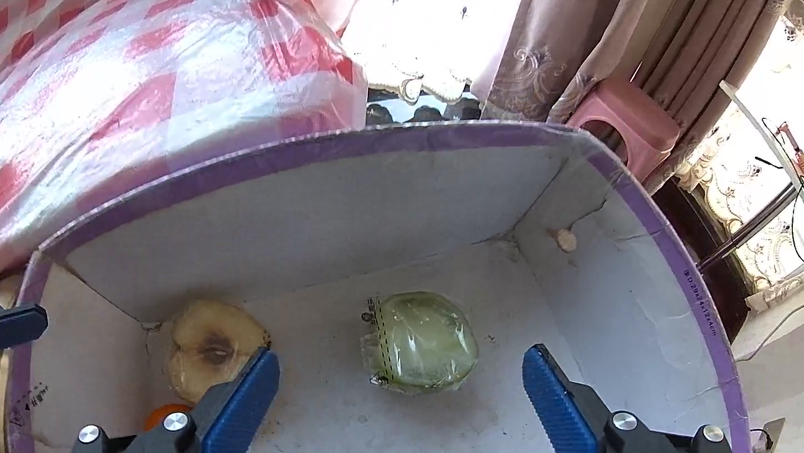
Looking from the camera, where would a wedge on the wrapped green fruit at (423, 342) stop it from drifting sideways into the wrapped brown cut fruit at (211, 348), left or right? Left
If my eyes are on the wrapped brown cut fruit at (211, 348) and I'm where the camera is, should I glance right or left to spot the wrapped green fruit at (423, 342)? Right
